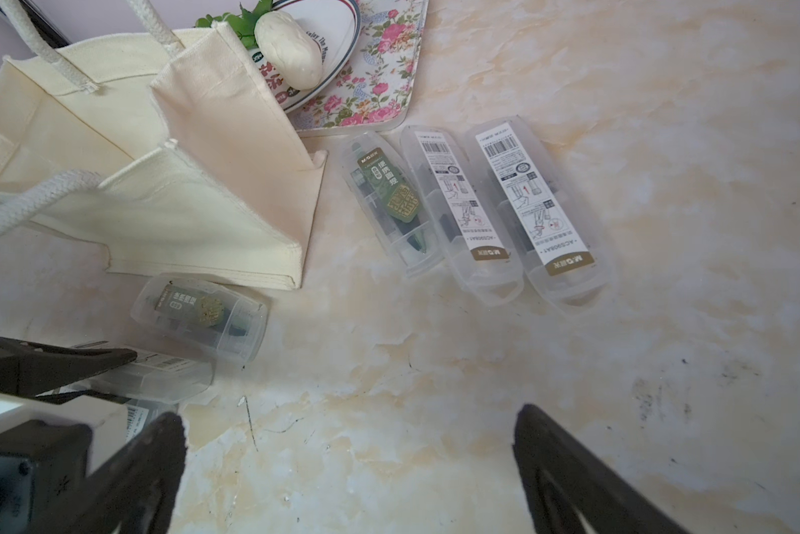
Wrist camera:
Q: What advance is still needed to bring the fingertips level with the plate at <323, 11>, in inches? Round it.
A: Still 16 inches.
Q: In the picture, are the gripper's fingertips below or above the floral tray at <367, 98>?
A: The gripper's fingertips appear below the floral tray at <367, 98> in the picture.
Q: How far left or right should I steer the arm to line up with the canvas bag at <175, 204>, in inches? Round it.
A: Around 4 inches left.
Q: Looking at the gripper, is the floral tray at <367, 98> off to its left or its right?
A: Hmm, right.
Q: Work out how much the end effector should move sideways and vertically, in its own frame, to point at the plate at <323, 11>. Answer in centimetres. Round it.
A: It's 3 centimetres left and 13 centimetres up.
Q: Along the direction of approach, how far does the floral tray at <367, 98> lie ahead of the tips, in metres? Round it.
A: Approximately 0.29 metres.
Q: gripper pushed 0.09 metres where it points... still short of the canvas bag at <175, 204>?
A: Yes
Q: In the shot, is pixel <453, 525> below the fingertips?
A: Yes.
